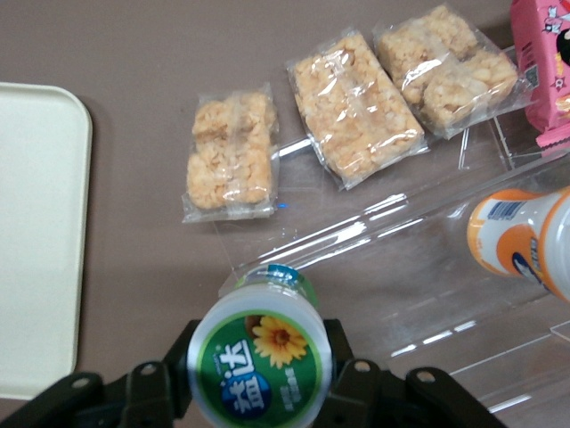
> In the actual world, the surface at x=400, y=97 is how far from the green gum at x=261, y=364? No need to be exact. Spell it out.
twenty centimetres
> the green gum at x=261, y=364 or the surface at x=95, y=355 nearer to camera
the green gum at x=261, y=364
> distance camera the surface at x=400, y=97
No need to be exact. Spell it out.
twenty-four centimetres
> What's the distance to the surface at x=100, y=271 from the camera position? No need to be exact. Spell it out.
thirty centimetres
> Tell me the distance from the viewpoint to the surface at x=151, y=394. No need to be exact. Spell it out.
nine centimetres
